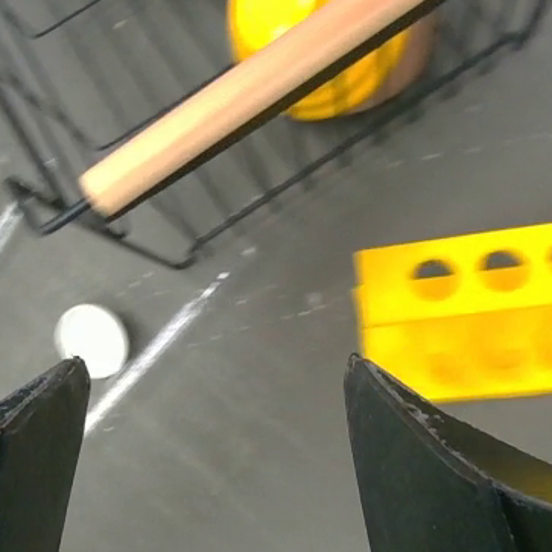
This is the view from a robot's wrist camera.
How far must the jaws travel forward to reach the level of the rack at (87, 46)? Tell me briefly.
38 cm from the fingertips.
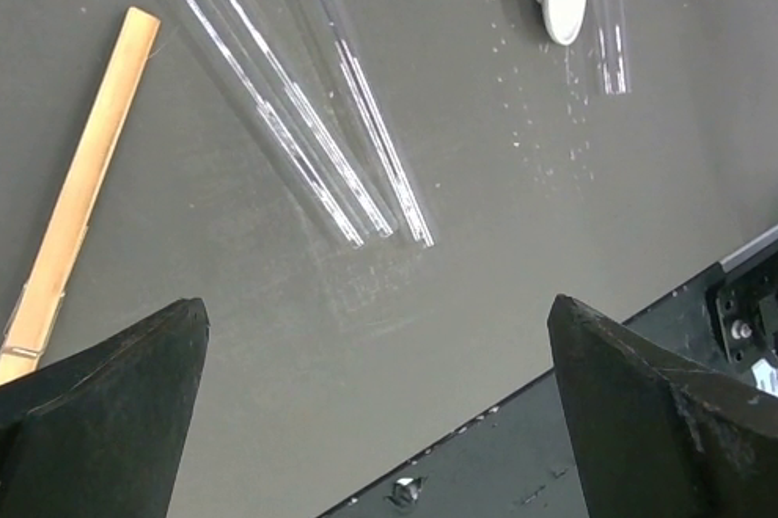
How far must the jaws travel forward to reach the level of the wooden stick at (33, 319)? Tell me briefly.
4 cm from the fingertips.
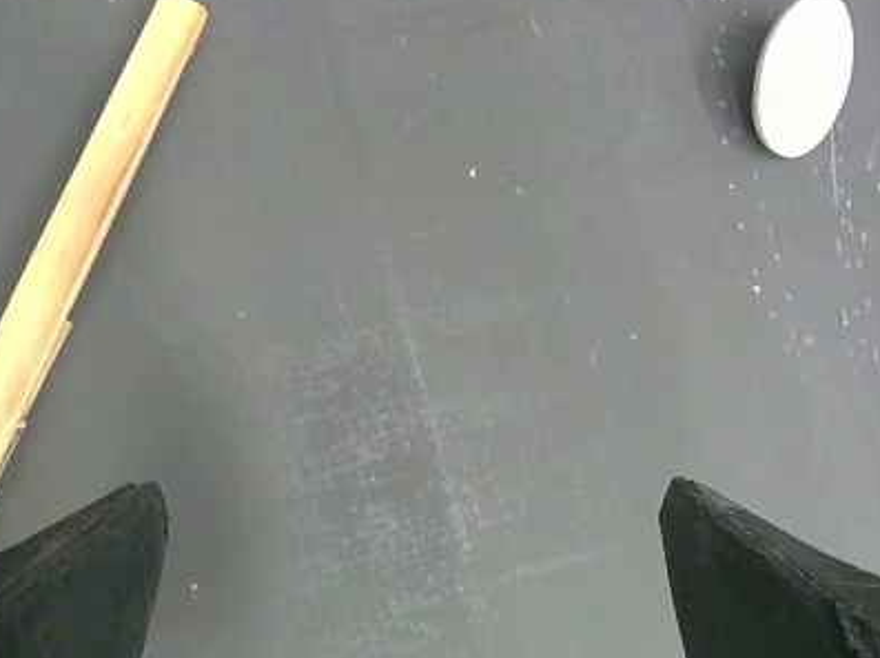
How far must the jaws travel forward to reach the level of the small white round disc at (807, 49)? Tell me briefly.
19 cm from the fingertips.
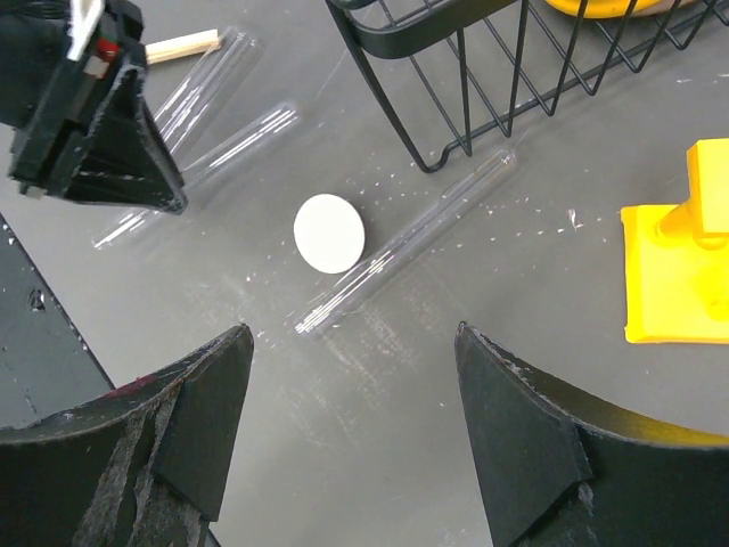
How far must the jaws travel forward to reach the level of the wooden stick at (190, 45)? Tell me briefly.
30 cm from the fingertips.
